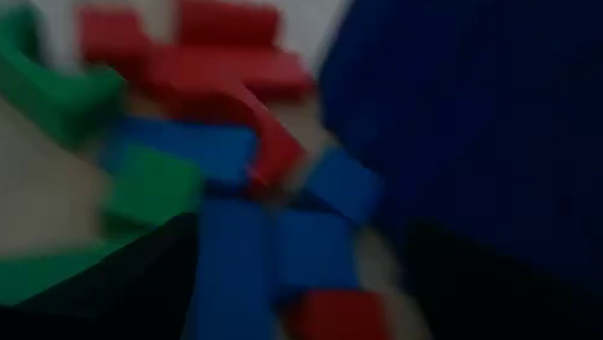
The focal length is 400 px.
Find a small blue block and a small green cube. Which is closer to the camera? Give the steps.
Small blue block: pixel (342, 186), depth ≈ 17.5 cm
Small green cube: pixel (157, 186), depth ≈ 14.4 cm
Depths: 14.4 < 17.5
Closer to the camera: small green cube
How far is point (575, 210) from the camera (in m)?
0.11
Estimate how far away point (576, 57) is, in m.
0.11
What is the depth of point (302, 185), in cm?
17.2
